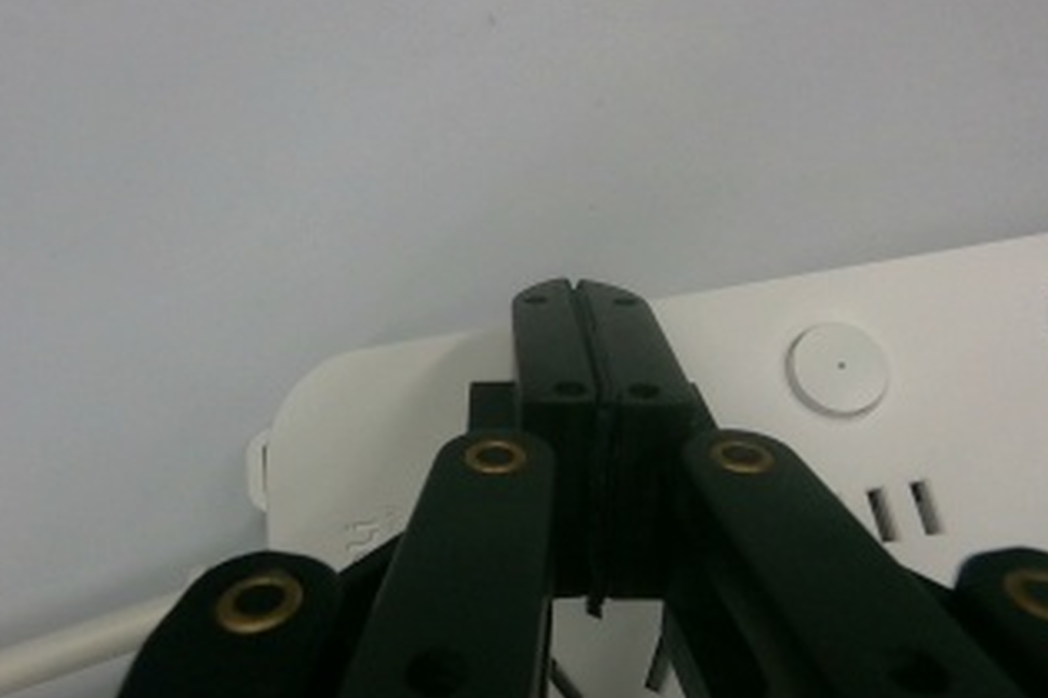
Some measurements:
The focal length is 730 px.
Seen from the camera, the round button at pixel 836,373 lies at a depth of 10.9 cm.
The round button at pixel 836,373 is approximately 1.4 cm in width.
